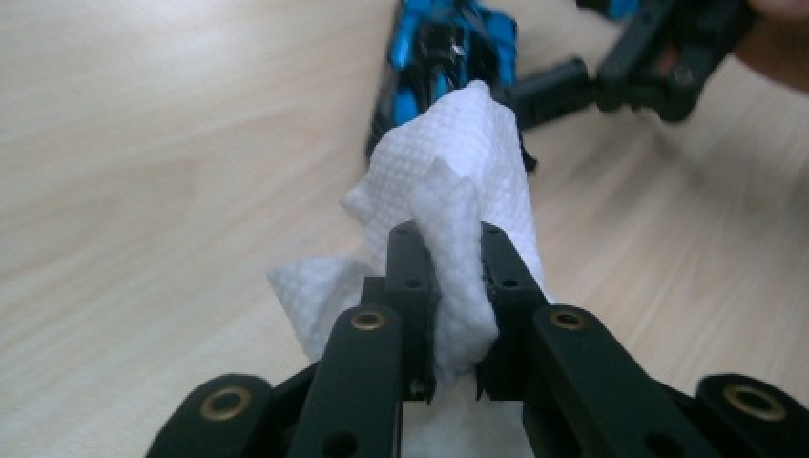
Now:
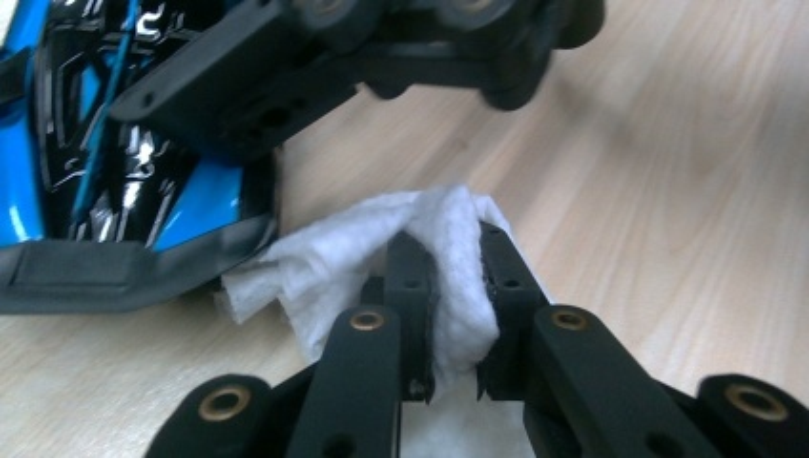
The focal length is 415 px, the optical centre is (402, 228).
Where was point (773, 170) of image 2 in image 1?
[802, 221]
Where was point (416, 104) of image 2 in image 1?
[570, 127]
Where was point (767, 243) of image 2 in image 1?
[793, 264]
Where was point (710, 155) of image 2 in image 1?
[757, 202]
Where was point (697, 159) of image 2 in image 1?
[747, 202]
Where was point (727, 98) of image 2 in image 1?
[773, 169]
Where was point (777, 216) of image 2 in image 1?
[802, 250]
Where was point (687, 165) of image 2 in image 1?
[740, 204]
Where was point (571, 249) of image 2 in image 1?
[661, 234]
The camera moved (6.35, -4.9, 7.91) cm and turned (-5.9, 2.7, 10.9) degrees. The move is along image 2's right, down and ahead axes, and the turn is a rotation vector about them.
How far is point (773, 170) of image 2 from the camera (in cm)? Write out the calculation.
In image 1: (802, 221)
Lens distortion: small
Without the rotation = (802, 221) rotated by (5.9, -2.7, -10.9) degrees = (760, 107)
Shift in y = 107 - 170 = -63 px
Pixels from centre = 107 - 228 = -121 px
Depth = (focal length × move down - pixels from centre × move ahead) / shift = (415 × (-4.9) - (-121) × 7.91) / (-63) = (-2033.5 - (-957.11)) / (-63) = -1076.39 / (-63) = 17.1 cm
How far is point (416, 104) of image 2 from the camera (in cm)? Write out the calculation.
In image 1: (570, 127)
Lens distortion: small
Without the rotation = (570, 127) rotated by (5.9, -2.7, -10.9) degrees = (527, 54)
Shift in x = 527 - 416 = 111 px
Pixels from centre = 527 - 402 = 125 px
Depth = (focal length × move right - pixels from centre × move ahead) / shift = (415 × 6.35 - 125 × 7.91) / 111 = (2635.25 - 988.75) / 111 = 1646.5 / 111 = 14.8 cm
